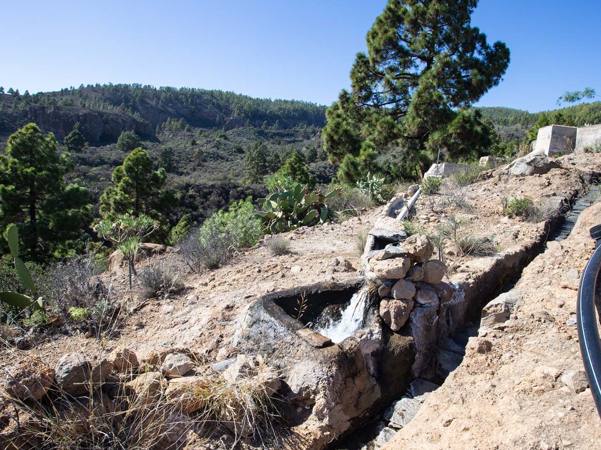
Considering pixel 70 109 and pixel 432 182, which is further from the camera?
pixel 70 109

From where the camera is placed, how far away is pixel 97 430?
7.65 feet

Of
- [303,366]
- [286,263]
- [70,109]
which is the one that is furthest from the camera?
[70,109]

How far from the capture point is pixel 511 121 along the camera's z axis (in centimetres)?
5354

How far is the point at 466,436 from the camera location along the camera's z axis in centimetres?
218

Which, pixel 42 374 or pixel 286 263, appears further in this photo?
pixel 286 263

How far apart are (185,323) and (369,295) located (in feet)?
6.37

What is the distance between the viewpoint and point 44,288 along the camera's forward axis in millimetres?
4762

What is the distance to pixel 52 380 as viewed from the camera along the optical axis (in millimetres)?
2550

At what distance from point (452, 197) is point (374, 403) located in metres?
4.90

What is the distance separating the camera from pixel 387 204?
26.2ft

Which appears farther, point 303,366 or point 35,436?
point 303,366

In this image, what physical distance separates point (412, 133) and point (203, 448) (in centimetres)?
1170

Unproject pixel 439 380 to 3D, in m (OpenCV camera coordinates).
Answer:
(1.21, 1.36, 3.30)

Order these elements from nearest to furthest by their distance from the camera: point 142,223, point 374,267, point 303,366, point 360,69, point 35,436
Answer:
point 35,436 < point 303,366 < point 374,267 < point 142,223 < point 360,69

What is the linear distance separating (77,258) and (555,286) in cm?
620

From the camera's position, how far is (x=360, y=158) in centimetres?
1292

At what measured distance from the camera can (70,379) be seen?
2613mm

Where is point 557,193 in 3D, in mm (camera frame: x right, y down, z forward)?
(4447, -544, 6439)

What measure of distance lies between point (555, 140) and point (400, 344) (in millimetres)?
9643

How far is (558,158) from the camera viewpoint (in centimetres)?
874

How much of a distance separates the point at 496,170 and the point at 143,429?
8.72m

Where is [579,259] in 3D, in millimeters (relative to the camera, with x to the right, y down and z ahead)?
(2902, 361, 3856)
